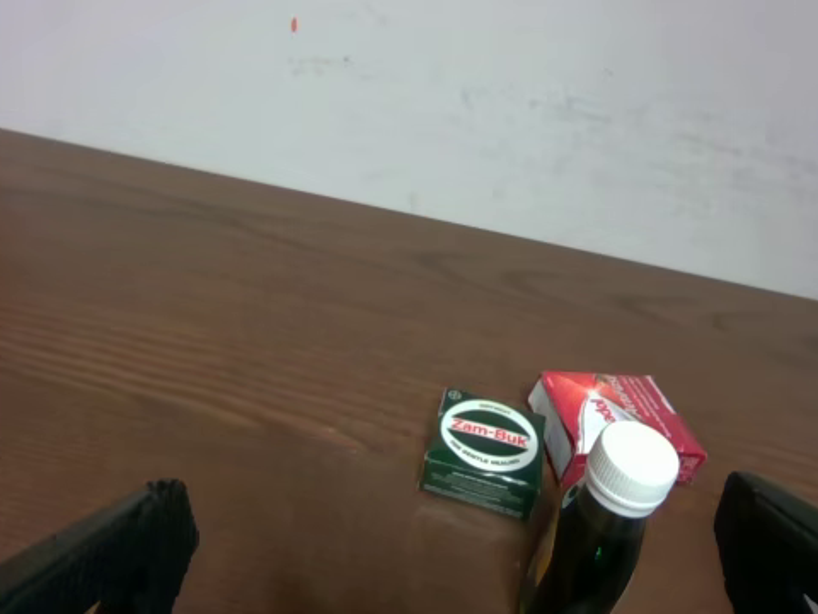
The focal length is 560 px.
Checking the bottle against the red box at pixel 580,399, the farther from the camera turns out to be the red box.
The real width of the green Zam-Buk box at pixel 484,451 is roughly 6 centimetres.
